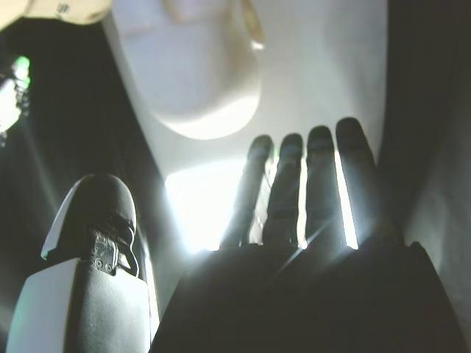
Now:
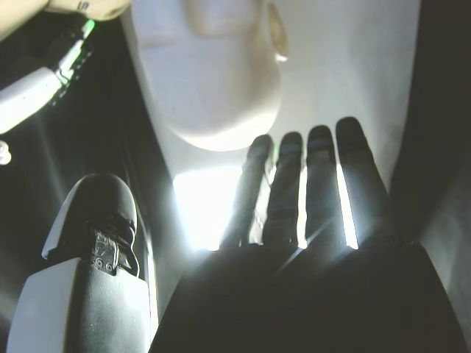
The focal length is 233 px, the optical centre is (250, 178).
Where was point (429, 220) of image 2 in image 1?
[415, 202]
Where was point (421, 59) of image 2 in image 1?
[393, 46]
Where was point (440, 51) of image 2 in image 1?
[410, 37]
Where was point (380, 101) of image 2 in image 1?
[359, 89]
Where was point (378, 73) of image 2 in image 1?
[355, 61]
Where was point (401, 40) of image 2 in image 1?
[373, 29]
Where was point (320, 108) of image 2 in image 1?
[302, 99]
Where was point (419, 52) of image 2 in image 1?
[391, 40]
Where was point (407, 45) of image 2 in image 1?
[379, 33]
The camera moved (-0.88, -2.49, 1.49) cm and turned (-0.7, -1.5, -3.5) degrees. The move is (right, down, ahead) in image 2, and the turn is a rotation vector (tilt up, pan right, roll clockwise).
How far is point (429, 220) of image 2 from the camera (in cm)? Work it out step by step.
Same point in image 1: (415, 202)
Lens distortion: too large to triangulate
Estimated depth ~ 56.8 cm
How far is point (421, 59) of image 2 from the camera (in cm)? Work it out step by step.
Same point in image 1: (393, 46)
Lens distortion: too large to triangulate
Estimated depth ~ 41.2 cm
